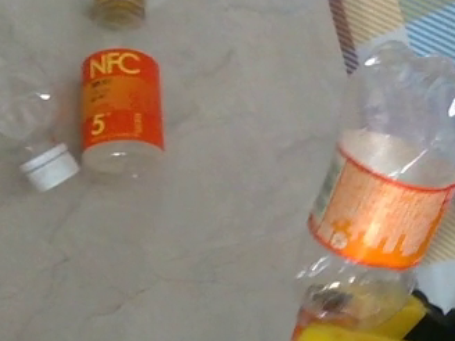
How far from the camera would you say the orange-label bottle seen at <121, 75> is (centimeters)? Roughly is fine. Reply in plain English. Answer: From the lens, the orange-label bottle seen at <121, 75> is about 39 centimeters away.
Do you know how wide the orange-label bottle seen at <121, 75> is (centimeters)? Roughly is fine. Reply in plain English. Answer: In reality, the orange-label bottle seen at <121, 75> is 6 centimeters wide.
